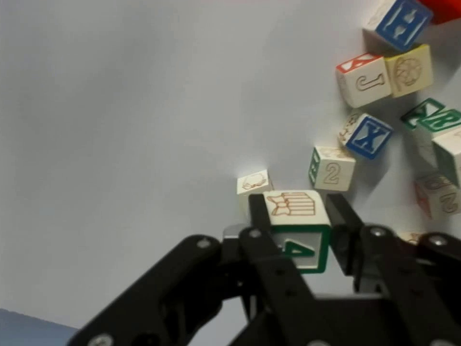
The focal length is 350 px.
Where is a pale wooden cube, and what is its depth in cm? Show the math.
Pixel: (333, 161)
Edges: (310, 165), (353, 171)
Apparent span = √((353 - 310)² + (171 - 165)²) = 43 px
True span ≈ 3.7 cm
Distance = focal length · true span / apparent span = 350 · 3.7 / 43 = 30.1 cm
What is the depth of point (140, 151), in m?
0.330
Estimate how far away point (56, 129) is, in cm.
32.4
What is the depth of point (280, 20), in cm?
27.6
